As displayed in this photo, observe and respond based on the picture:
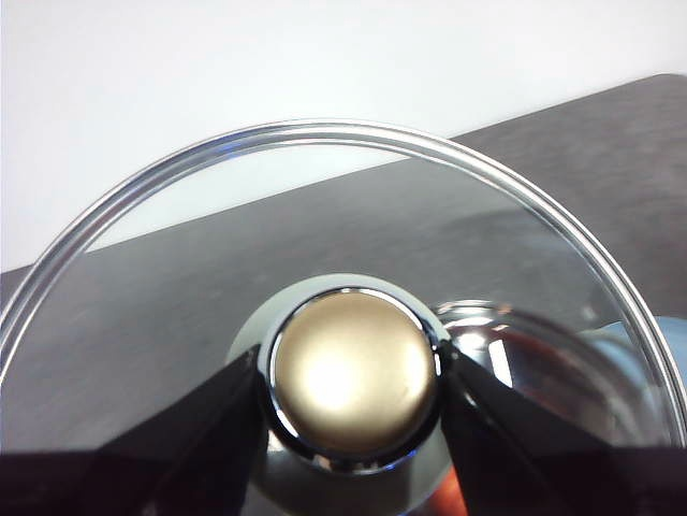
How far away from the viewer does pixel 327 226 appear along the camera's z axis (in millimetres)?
772

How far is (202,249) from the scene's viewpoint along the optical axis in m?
0.760

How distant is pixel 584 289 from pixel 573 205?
177mm

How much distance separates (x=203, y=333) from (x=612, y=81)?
2.997ft

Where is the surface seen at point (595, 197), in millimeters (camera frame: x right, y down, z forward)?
(372, -94, 748)

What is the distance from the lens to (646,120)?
0.902m

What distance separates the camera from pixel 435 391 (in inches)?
4.28

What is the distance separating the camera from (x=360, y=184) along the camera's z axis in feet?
2.787

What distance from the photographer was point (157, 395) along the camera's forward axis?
1.859ft

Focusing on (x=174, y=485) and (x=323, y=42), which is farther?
(x=323, y=42)

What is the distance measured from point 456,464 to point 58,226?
78.0 centimetres

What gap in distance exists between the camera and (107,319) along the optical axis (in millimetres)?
668

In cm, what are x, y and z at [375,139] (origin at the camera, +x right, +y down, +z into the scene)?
(0.9, -4.7, 19.1)

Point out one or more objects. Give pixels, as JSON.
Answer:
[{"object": "glass lid", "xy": [354, 214]}]

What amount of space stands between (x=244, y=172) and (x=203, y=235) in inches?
4.83

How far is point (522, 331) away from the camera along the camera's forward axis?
1.162 ft

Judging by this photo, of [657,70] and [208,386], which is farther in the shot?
[657,70]

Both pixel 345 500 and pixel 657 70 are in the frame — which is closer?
pixel 345 500
